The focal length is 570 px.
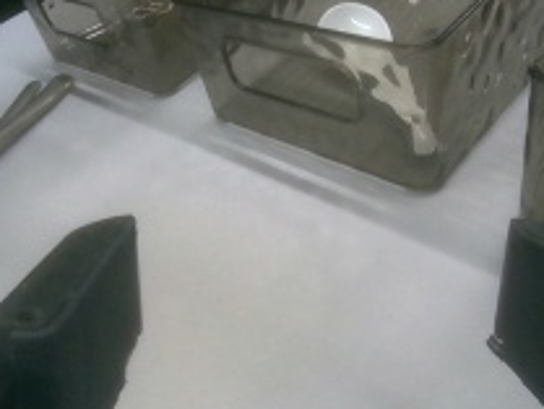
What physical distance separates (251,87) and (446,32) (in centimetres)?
11.5

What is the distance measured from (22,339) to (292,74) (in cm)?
22.5

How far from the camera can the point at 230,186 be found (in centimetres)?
29.6

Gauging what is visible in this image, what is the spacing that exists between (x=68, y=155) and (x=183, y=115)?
7.5 centimetres

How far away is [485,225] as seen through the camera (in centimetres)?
24.3

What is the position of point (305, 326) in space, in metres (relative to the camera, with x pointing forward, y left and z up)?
(0.224, -0.013, -0.049)

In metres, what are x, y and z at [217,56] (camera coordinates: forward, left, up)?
(0.300, 0.029, 0.078)

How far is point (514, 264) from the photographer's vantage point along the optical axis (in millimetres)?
95

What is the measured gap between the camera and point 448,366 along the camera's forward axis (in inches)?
7.88

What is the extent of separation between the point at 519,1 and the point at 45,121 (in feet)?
0.99

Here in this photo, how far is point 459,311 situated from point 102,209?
0.19 m

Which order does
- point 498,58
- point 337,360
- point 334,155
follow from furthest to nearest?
point 334,155 → point 498,58 → point 337,360

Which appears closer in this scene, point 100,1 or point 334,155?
point 334,155

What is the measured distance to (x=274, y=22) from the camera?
25.1cm

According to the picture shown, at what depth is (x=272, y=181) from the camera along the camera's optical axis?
293mm

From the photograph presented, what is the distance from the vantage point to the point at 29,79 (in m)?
0.44

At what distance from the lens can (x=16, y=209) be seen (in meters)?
0.32

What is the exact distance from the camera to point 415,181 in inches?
10.17

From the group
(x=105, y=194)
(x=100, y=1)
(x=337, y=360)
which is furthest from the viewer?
(x=100, y=1)

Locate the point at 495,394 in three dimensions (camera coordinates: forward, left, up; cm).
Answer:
(18.9, -7.5, -6.4)

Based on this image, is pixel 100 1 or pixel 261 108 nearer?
pixel 261 108

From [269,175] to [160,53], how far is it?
124 mm

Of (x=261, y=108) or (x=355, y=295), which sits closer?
(x=355, y=295)
